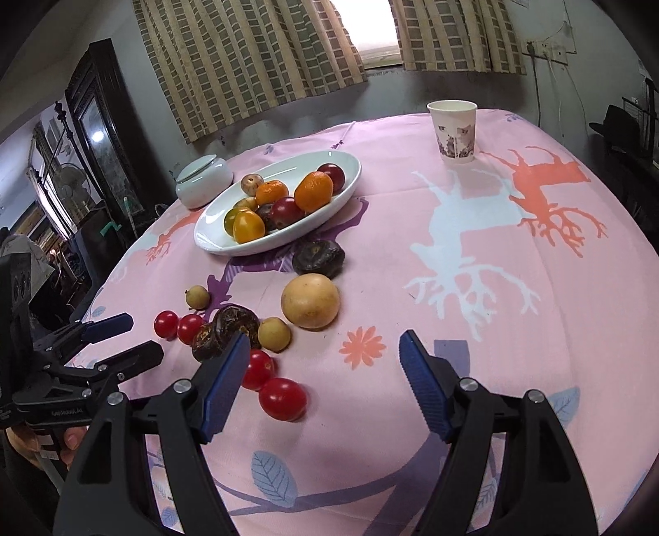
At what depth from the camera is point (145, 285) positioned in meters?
0.34

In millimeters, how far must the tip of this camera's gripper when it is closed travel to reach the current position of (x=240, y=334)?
46

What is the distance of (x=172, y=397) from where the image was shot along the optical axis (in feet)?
0.21

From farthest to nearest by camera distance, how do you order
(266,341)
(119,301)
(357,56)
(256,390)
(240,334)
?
1. (357,56)
2. (119,301)
3. (266,341)
4. (256,390)
5. (240,334)

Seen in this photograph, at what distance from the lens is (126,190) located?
1165 millimetres

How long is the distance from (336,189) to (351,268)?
131mm

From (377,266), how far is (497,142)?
32.9 centimetres

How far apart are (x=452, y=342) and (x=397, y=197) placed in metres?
0.19

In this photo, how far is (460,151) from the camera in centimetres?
28.7

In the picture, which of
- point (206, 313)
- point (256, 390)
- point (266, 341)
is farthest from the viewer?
point (206, 313)

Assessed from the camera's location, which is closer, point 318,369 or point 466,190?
point 318,369

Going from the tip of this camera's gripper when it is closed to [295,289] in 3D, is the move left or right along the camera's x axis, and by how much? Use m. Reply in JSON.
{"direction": "left", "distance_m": 0.024}

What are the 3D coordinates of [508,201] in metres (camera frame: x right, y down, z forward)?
(0.194, -0.073, 0.213)

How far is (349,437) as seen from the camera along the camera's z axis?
12.9 centimetres

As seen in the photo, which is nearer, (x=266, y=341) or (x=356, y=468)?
(x=356, y=468)

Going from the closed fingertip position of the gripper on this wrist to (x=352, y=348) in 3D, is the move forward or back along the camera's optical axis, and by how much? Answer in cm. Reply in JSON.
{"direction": "forward", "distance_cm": 4.4}

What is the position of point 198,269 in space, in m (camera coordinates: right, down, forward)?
(-0.173, 0.000, 0.313)

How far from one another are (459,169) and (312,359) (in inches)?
11.67

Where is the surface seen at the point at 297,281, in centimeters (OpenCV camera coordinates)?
(-2.2, 1.0, 19.5)

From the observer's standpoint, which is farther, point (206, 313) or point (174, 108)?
point (174, 108)

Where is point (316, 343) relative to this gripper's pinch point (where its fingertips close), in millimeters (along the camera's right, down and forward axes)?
(-9, 20, 57)

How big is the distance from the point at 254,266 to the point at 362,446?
0.696 ft

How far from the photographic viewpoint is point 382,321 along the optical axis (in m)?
0.18

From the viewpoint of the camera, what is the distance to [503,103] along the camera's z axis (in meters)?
0.66

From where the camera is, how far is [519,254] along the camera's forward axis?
0.17 metres

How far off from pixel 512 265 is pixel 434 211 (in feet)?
0.35

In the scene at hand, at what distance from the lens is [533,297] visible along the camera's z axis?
14.0cm
